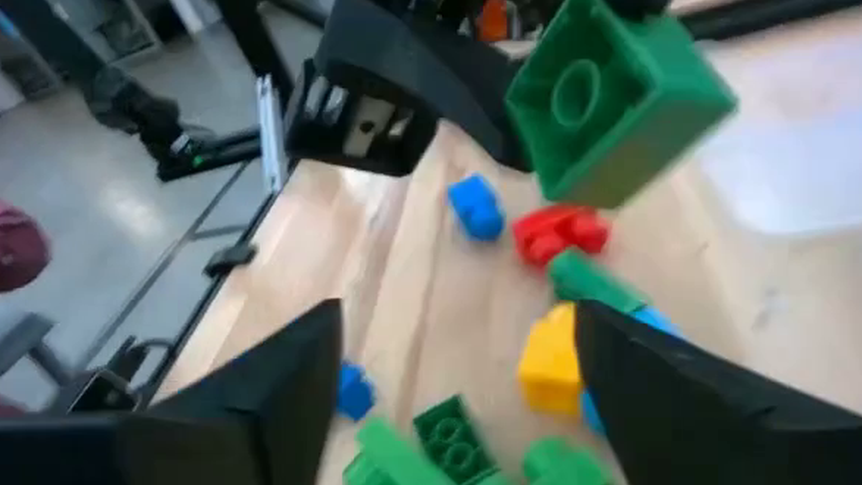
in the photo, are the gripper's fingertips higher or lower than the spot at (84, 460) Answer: Higher.
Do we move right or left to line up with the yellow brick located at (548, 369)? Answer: Right.
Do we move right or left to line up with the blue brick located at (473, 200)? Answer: Right.
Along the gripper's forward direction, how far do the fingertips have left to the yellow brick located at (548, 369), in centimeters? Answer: 11.2 cm.
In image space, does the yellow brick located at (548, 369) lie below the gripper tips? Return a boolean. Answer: True.
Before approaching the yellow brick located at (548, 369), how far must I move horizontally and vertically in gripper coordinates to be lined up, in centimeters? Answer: 5.9 cm to the right and 9.6 cm down.
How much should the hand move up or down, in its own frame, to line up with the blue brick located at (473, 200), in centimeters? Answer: 5.1 cm down.
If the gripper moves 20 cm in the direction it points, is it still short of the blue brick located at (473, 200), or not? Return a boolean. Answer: True
